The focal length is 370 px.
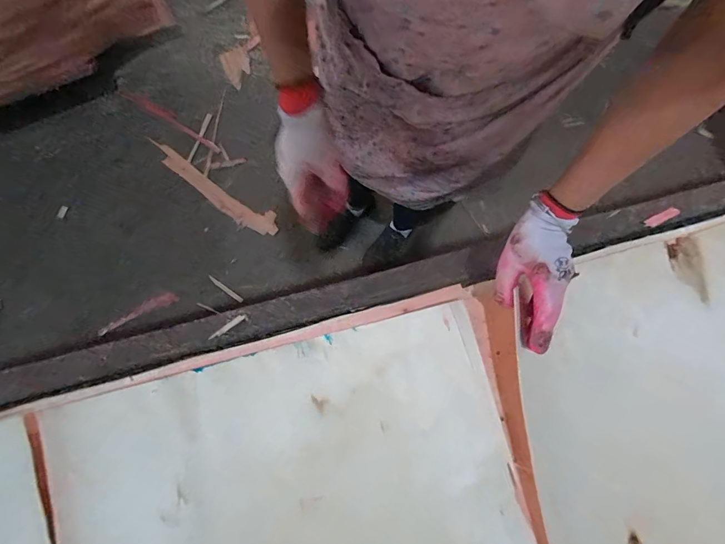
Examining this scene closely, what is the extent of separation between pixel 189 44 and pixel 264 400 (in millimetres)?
1610

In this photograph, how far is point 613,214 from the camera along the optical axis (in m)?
0.675

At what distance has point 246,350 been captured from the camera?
0.582 m

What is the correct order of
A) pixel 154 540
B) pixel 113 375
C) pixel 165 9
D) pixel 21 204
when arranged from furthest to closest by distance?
pixel 165 9 > pixel 21 204 > pixel 113 375 > pixel 154 540

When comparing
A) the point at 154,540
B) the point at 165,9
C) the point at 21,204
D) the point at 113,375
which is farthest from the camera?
the point at 165,9

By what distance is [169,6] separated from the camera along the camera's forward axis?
1474 millimetres

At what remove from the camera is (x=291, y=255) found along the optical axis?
4.572 feet

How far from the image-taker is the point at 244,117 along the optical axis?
1.513 meters

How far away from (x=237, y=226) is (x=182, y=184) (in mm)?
272

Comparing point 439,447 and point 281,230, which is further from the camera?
point 281,230

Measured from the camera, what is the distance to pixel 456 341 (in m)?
0.572

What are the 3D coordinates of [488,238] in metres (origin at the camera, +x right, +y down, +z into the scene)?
(0.465, -0.122, 1.378)

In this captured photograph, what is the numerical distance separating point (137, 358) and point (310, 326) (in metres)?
0.278

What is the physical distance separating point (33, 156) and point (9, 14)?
45.0cm

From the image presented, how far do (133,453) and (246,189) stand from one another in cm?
108.1

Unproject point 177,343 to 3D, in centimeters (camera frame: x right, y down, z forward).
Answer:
(-30.1, 11.6, 60.8)

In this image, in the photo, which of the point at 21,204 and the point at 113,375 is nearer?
the point at 113,375

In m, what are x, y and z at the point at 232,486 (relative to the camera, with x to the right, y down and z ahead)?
(-0.184, 0.303, 0.529)

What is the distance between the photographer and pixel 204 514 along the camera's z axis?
520mm

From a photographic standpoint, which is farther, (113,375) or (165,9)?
(165,9)

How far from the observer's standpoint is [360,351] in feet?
1.909

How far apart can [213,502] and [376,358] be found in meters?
0.301

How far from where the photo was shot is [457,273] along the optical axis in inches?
24.83
